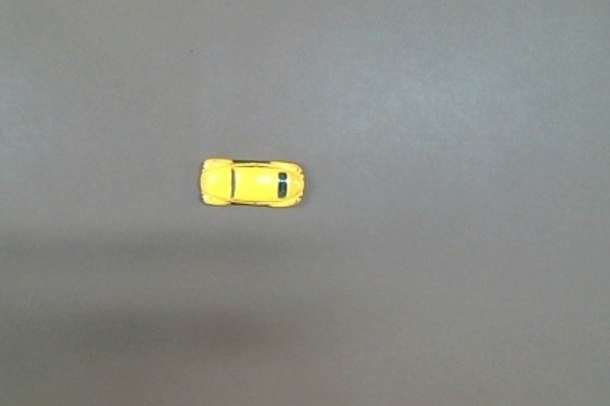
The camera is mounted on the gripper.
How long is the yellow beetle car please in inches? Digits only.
4.1
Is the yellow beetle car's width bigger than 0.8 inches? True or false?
True.
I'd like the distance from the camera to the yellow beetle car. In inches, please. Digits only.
21.9
